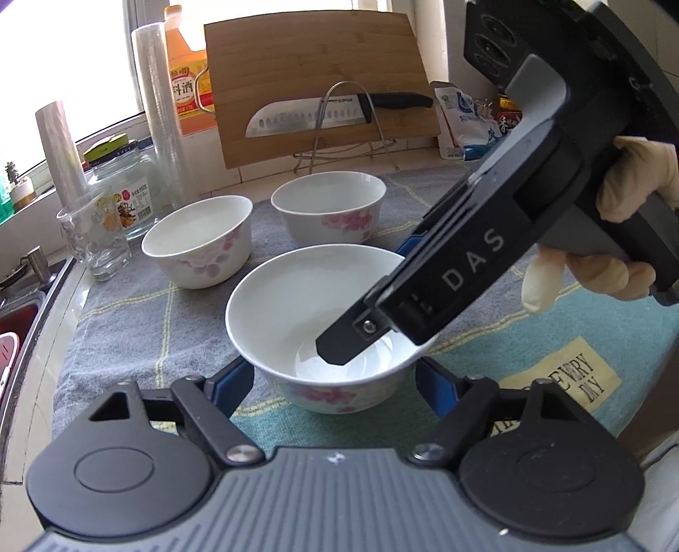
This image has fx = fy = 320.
the spot at pixel (x=155, y=309) z-depth	255 mm
distance from camera to the spot at pixel (x=422, y=183)	422 mm
closest to lens, the spot at pixel (x=254, y=462) or the spot at pixel (x=202, y=234)	the spot at pixel (x=254, y=462)
closer one (the spot at pixel (x=213, y=370), the spot at pixel (x=175, y=164))	the spot at pixel (x=213, y=370)
range to the spot at pixel (x=358, y=61)	409 mm
